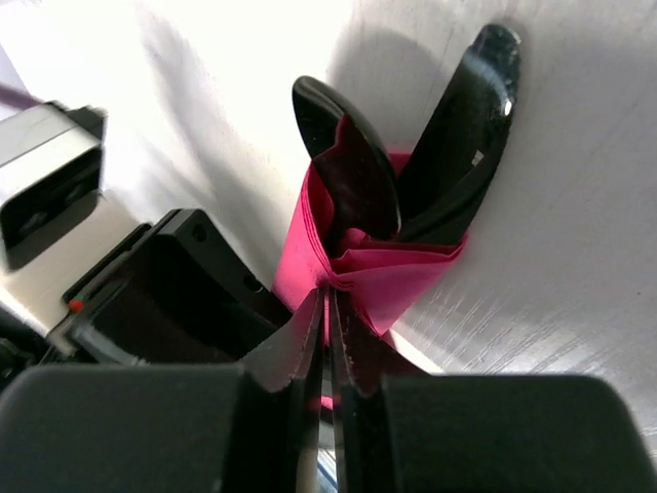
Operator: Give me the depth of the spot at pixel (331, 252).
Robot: The camera sees the spot at pixel (331, 252) at a depth of 0.126 m.
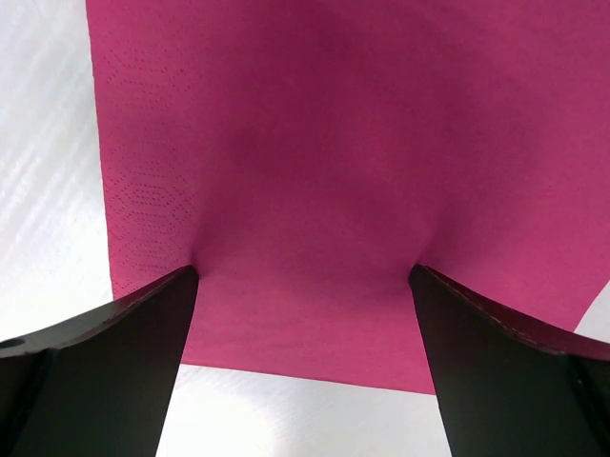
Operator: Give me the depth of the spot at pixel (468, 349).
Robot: The camera sees the spot at pixel (468, 349) at a depth of 0.099 m.
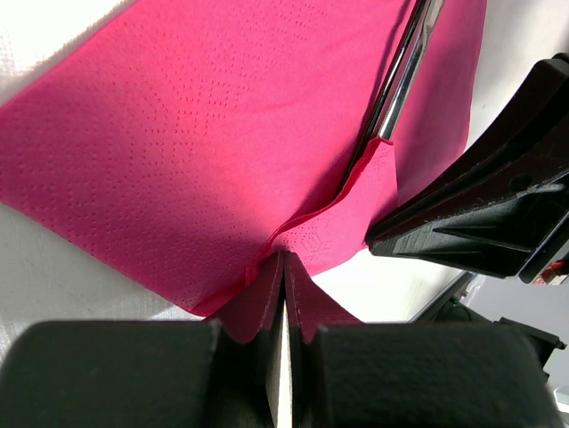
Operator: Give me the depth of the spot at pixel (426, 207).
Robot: The camera sees the spot at pixel (426, 207) at a depth of 0.191 m.
